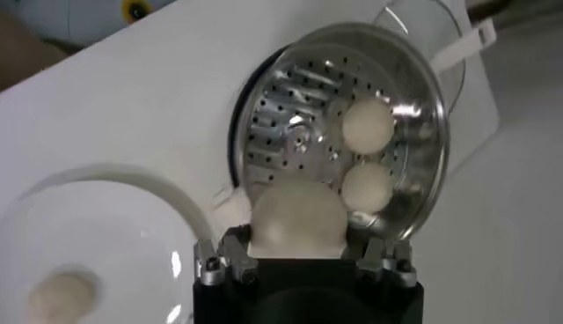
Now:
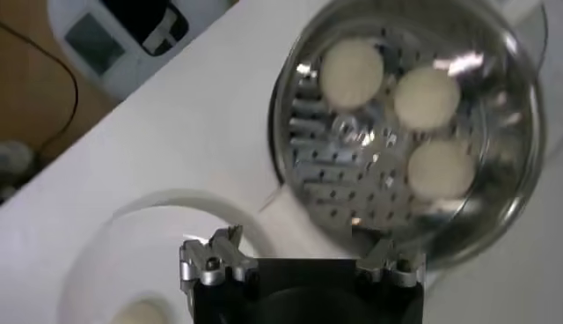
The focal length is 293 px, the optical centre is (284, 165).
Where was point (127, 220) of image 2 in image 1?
[54, 190]
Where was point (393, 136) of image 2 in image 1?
[335, 154]
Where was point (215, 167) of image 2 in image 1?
[161, 147]
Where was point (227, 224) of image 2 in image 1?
[166, 206]
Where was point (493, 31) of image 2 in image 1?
[428, 86]
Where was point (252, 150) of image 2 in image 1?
[202, 137]
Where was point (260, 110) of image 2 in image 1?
[216, 98]
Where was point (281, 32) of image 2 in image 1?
[250, 25]
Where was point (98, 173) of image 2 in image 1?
[21, 133]
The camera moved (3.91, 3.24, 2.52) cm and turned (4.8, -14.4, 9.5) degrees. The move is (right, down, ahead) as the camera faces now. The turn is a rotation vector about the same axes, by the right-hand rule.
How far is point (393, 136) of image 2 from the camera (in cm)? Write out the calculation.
Same point in image 1: (335, 154)
Lens distortion: small
Without the rotation = (335, 154) rotated by (-4.8, 14.4, -9.5) degrees = (415, 163)
Parallax in y = 163 - 136 = 27 px
Pixels from centre = 163 - 165 = -2 px
Depth = (focal length * move down - pixels from centre * move ahead) / parallax = (293 * 3.24 - (-2) * 2.52) / 27 = (949.32 - (-5.04)) / 27 = 954.36 / 27 = 35.3 cm
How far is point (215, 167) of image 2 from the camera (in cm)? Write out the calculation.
Same point in image 1: (161, 147)
Lens distortion: small
Without the rotation = (161, 147) rotated by (-4.8, 14.4, -9.5) degrees = (241, 185)
Parallax in x = 241 - 215 = 26 px
Pixels from centre = 241 - 284 = -43 px
Depth = (focal length * move right - pixels from centre * move ahead) / parallax = (293 * 3.91 - (-43) * 2.52) / 26 = (1145.63 - (-108.36)) / 26 = 1253.99 / 26 = 48.2 cm
